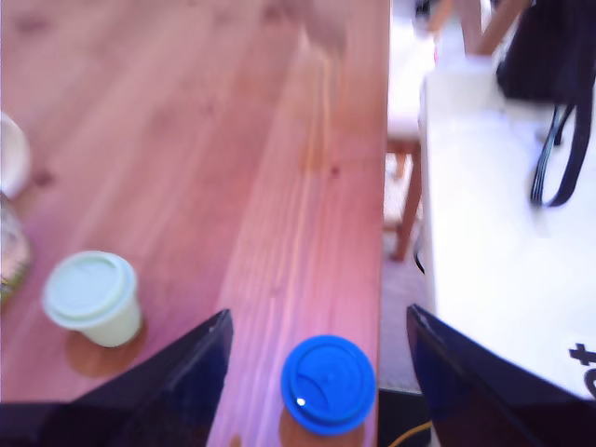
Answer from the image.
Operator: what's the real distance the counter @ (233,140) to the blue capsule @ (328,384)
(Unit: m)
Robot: 0.200 m
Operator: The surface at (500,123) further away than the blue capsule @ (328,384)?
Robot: Yes
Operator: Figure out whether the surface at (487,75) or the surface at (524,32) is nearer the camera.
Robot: The surface at (524,32)
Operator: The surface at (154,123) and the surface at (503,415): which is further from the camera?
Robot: The surface at (154,123)
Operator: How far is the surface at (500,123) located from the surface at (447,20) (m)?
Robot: 0.707 m
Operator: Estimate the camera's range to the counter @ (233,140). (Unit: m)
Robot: 0.305 m
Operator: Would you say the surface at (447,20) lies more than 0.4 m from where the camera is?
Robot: Yes
